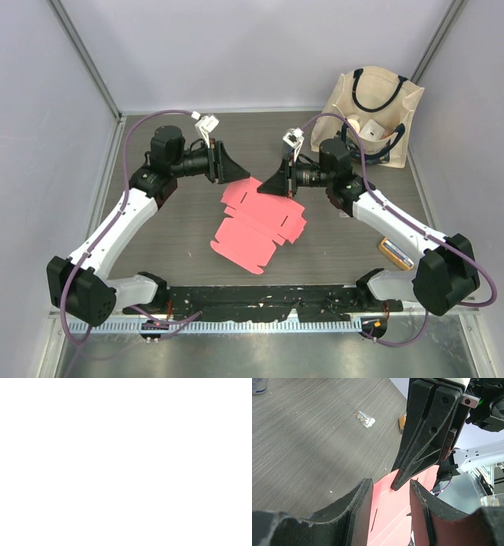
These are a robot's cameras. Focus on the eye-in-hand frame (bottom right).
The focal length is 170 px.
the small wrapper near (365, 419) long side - 0.058 metres
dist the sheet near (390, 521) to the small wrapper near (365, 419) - 0.375 metres
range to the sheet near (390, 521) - 0.249 metres
